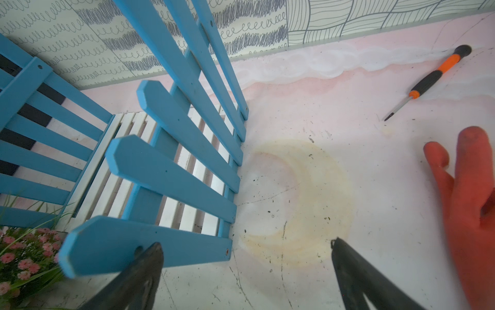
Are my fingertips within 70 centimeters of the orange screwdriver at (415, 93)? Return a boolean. true
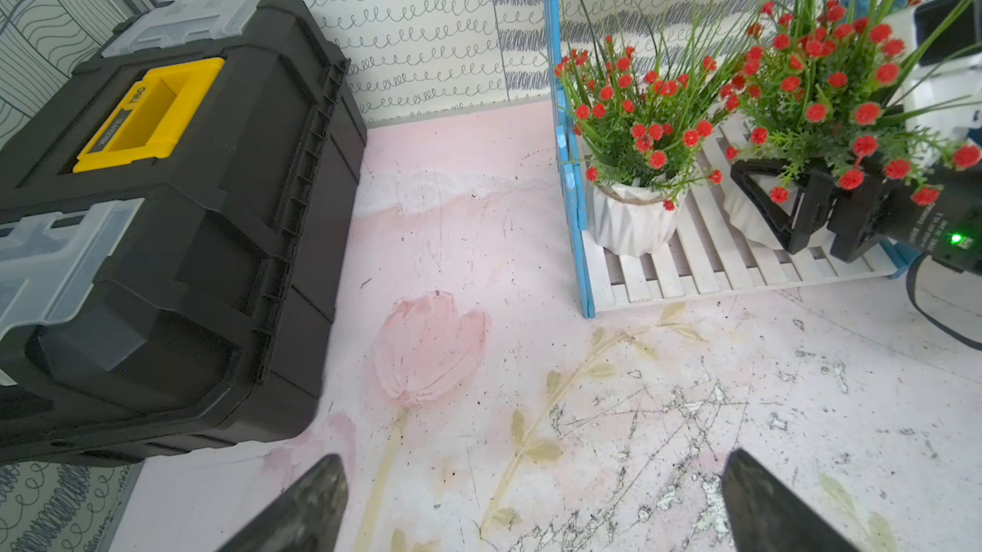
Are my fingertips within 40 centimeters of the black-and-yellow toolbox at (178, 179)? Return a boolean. true
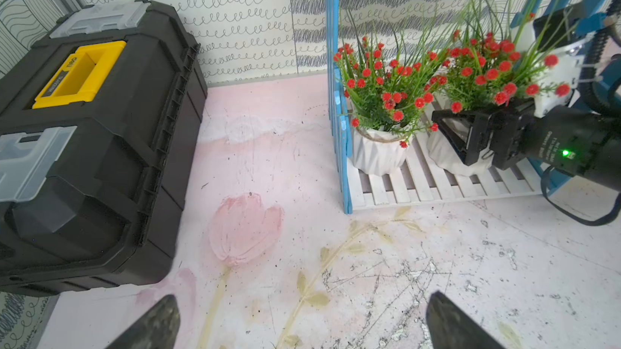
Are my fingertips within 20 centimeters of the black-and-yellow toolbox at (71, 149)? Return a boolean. false
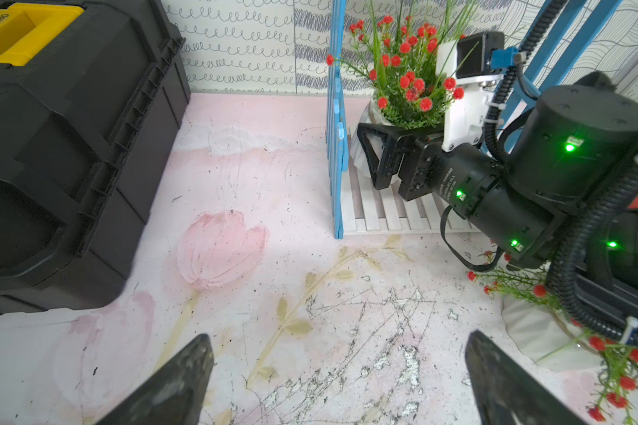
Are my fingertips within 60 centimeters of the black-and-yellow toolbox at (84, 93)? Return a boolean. true
